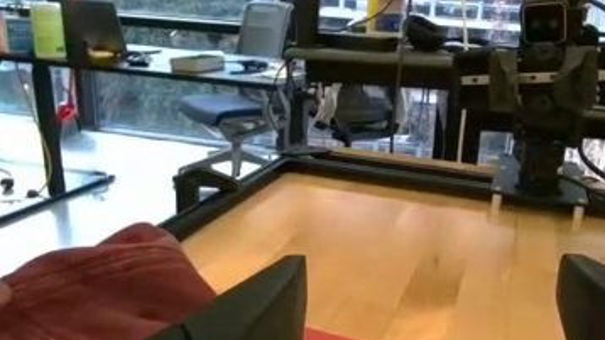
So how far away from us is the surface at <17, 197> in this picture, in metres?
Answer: 3.087 m.
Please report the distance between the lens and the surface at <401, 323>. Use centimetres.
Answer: 44.1 cm.
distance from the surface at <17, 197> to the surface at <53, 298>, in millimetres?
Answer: 3107 mm.
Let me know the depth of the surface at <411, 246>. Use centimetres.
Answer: 59.0 cm.
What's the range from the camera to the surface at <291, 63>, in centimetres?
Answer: 120.2 cm.
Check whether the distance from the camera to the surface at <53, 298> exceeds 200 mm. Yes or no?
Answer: Yes.
